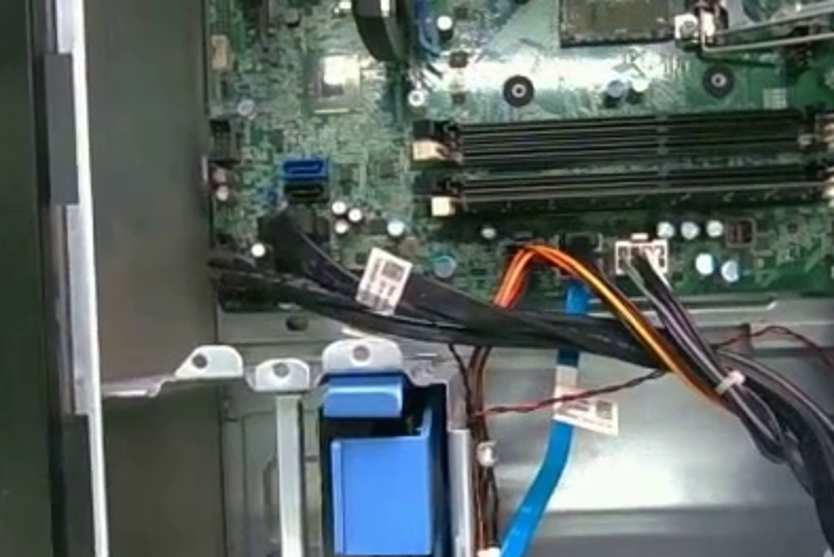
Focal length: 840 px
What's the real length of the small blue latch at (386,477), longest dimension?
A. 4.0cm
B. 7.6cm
A
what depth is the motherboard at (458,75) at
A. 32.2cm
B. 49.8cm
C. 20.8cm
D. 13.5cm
A
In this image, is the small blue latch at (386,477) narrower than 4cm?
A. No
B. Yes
B
